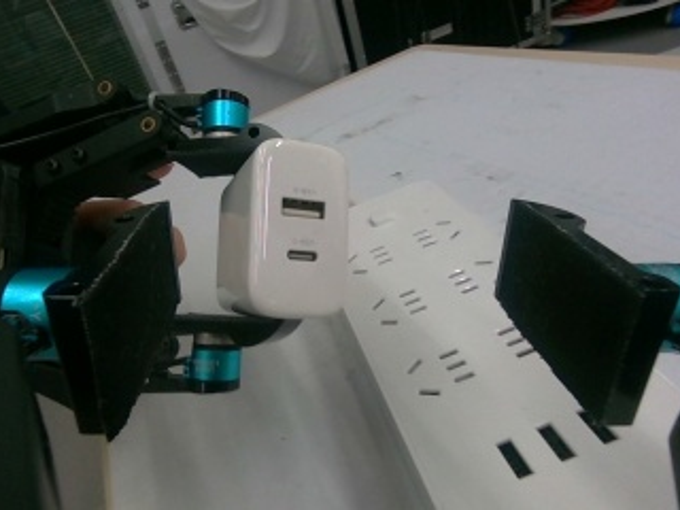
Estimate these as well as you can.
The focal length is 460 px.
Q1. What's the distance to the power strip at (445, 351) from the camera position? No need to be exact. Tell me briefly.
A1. About 19 cm.

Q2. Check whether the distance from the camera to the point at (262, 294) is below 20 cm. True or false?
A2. True

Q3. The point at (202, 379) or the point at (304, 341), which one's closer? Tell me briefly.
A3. The point at (202, 379) is the nearer one.

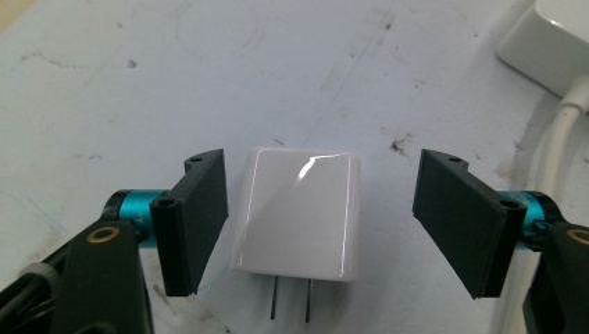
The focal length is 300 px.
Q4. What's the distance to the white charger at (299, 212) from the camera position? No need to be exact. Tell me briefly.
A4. About 11 cm.

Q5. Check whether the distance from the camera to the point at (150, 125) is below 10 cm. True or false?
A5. False

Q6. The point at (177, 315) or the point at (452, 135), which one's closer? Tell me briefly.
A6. The point at (177, 315) is the nearer one.

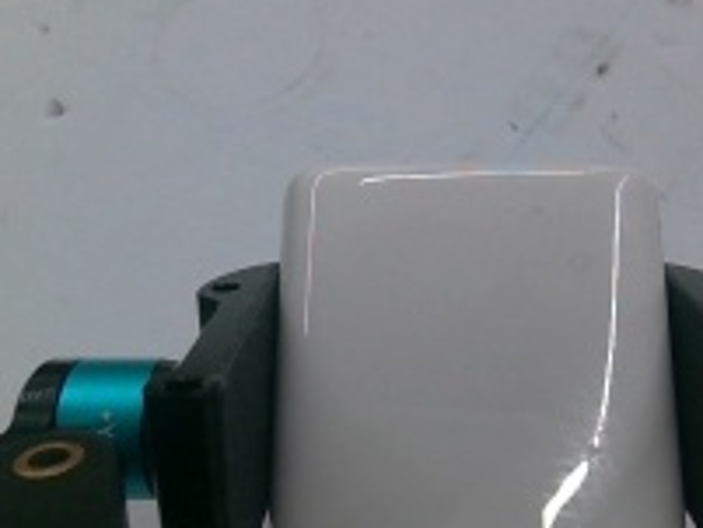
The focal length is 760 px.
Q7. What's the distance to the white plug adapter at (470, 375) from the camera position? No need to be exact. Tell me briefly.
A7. About 8 cm.

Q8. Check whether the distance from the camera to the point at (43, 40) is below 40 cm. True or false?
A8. True

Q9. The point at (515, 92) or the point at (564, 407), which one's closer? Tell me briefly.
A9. The point at (564, 407) is the nearer one.

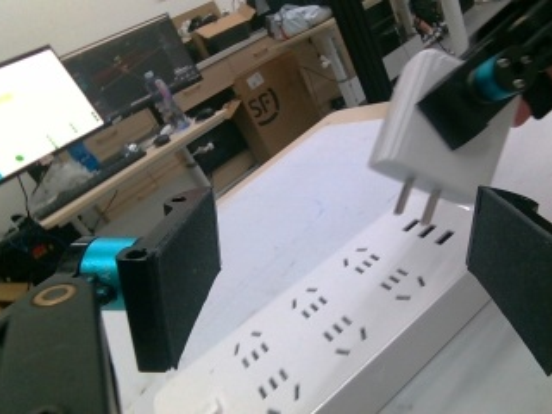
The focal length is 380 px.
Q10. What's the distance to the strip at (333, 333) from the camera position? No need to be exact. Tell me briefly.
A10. About 19 cm.

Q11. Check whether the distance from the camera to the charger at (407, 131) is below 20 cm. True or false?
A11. True

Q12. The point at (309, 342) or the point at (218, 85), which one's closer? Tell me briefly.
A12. The point at (309, 342) is the nearer one.

